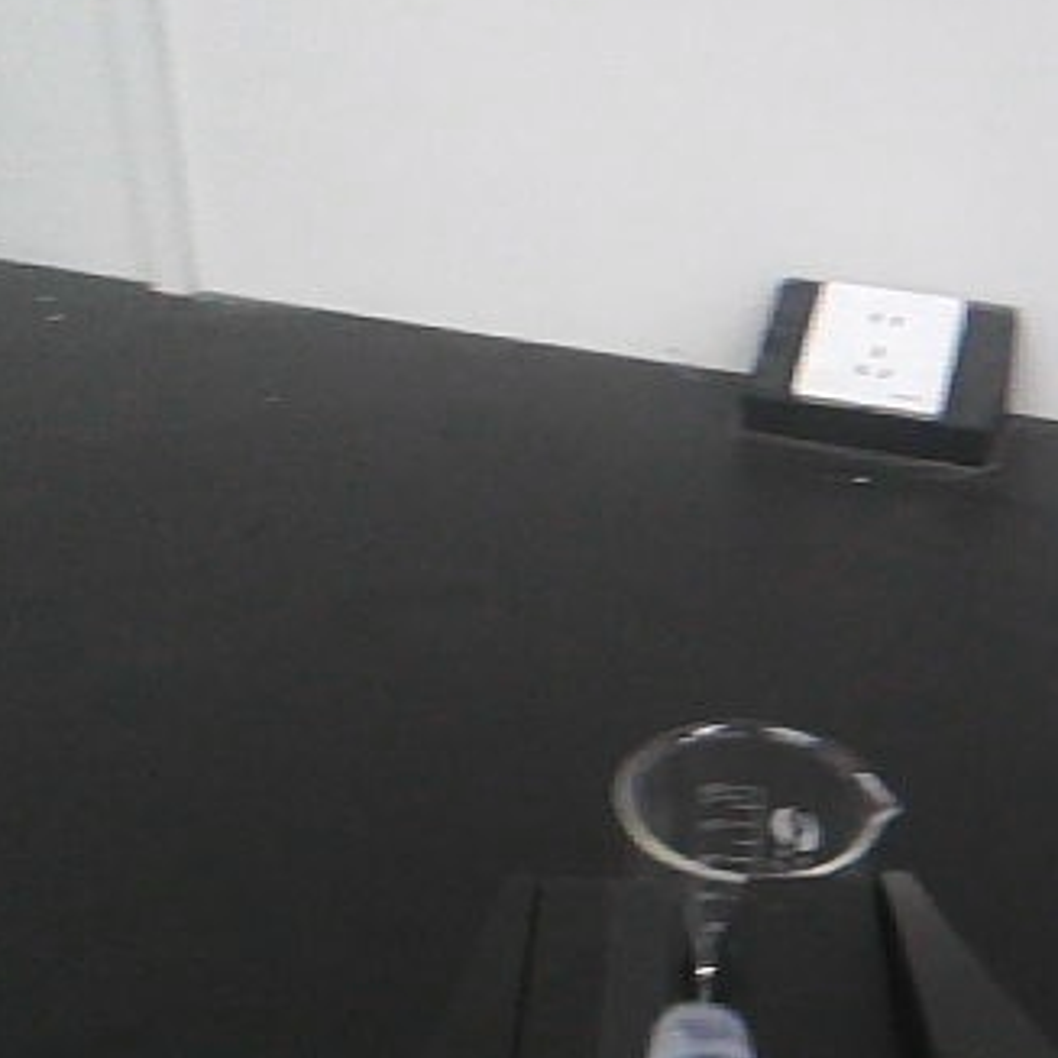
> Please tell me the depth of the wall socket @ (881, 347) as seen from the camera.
Looks like 91.7 cm.
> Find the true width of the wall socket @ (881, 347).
I'd put it at 8.6 cm.
